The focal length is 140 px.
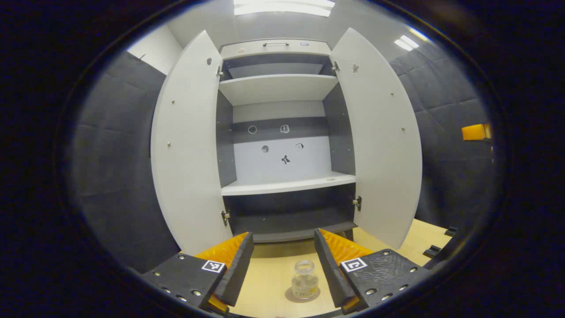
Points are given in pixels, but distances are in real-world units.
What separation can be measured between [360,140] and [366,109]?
0.390ft

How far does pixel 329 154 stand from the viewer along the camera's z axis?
2.417 ft

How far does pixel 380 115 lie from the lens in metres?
0.285

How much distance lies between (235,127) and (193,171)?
0.472 meters

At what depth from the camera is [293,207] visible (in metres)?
0.700

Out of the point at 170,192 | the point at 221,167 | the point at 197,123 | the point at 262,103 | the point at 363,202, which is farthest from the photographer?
the point at 262,103

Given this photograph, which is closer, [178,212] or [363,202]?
[178,212]

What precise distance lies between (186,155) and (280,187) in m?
0.303

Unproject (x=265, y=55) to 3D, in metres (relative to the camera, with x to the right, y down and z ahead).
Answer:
(-0.077, -0.521, 0.452)

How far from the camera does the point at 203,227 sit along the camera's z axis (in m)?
0.272

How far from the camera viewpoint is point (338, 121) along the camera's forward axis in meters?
0.565

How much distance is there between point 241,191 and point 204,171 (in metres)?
0.144

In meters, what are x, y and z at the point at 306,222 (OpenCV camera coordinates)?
(0.103, 0.295, 0.538)

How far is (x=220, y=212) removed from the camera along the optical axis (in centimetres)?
38.4

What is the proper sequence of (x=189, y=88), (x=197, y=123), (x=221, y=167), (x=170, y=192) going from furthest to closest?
(x=221, y=167) > (x=197, y=123) > (x=189, y=88) > (x=170, y=192)

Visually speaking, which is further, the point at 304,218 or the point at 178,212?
the point at 304,218

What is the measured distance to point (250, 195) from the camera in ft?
2.227

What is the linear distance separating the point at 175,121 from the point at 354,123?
516 millimetres

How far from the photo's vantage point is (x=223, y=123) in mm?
541

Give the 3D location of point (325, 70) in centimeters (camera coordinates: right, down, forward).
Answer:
(21.1, -50.0, 52.8)

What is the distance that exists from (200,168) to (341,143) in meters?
0.540

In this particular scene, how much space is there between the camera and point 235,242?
110 mm

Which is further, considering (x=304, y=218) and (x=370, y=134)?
(x=304, y=218)
